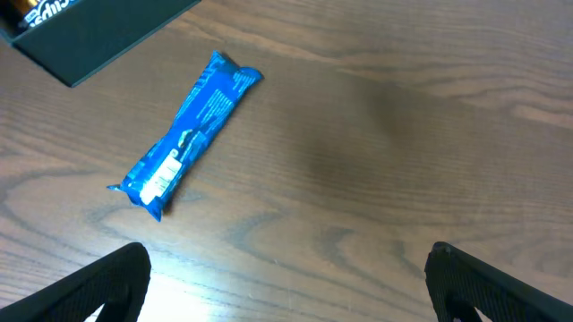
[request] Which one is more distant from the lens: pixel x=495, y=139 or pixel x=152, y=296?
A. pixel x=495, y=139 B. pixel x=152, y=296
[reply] A.
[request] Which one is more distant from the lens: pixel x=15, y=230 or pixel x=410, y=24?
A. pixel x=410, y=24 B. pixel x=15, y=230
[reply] A.
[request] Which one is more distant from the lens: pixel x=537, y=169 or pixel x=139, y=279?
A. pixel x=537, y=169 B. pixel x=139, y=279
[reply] A.
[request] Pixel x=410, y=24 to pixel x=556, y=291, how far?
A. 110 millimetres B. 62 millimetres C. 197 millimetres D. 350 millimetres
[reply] D.
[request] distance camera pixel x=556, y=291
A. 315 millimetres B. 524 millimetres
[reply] A.
